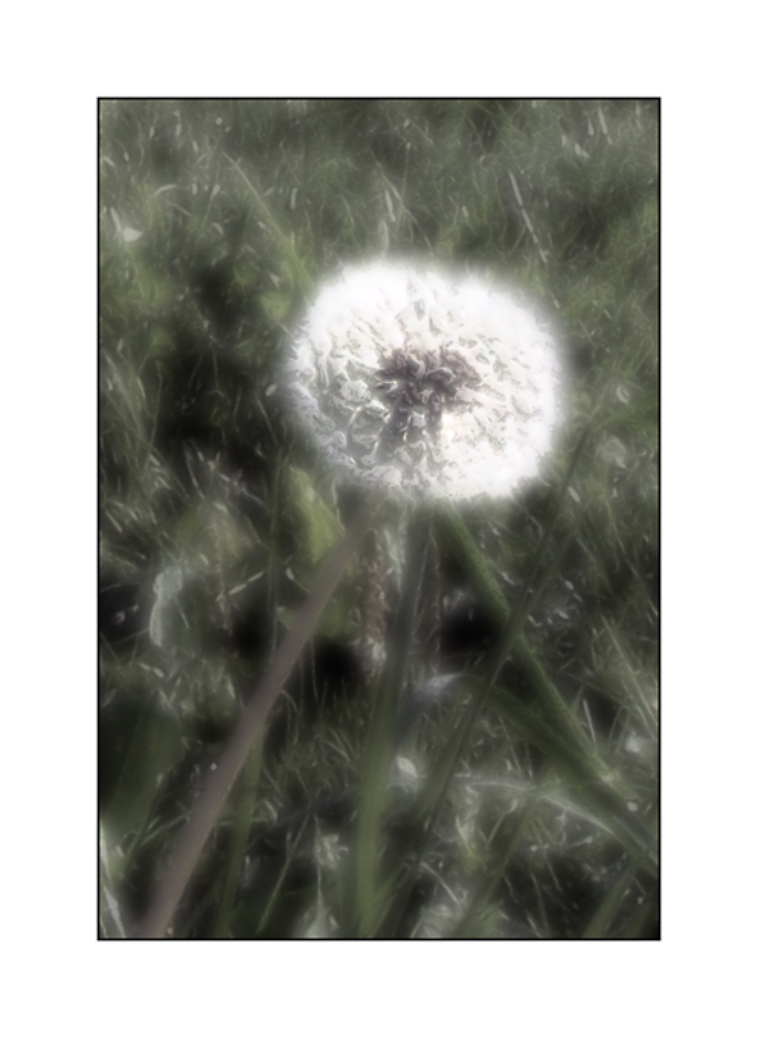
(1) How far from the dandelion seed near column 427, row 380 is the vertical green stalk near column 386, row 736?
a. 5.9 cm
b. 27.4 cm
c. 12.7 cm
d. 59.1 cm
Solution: a
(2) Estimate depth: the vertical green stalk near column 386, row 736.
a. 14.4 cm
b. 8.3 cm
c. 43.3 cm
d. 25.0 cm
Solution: a
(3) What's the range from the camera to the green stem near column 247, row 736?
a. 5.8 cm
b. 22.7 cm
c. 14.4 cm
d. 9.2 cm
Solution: c
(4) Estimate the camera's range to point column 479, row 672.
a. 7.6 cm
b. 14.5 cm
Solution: b
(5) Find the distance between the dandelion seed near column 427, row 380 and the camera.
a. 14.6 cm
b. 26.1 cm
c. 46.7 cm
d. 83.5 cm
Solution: a
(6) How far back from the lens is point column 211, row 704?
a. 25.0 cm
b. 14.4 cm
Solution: b
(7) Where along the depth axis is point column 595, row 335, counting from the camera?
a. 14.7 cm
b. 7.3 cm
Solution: a
